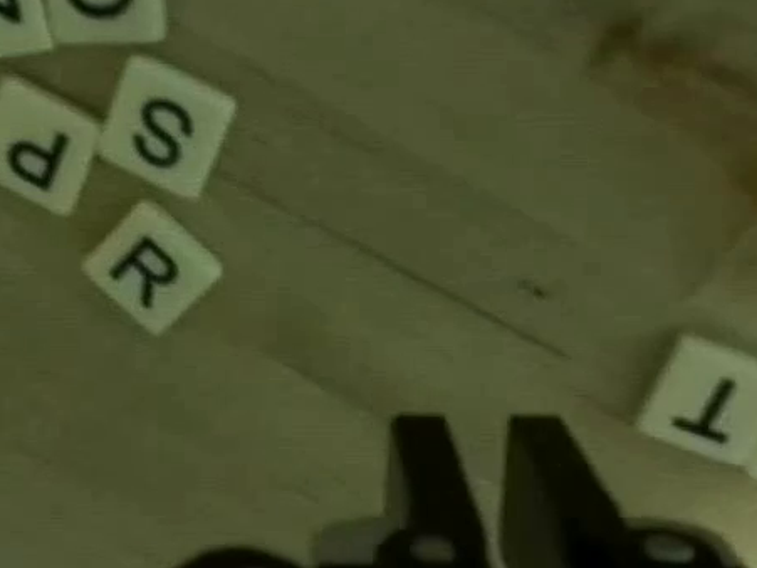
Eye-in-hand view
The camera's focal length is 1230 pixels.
Input: If the tile at (167, 123) were pushed directly away from the centre of the photo, which way would it move in the image, right or left?
Output: left
Input: Should the operator aim the camera further right or left to push the tile at (167, 123) out of the frame sooner?
Output: right
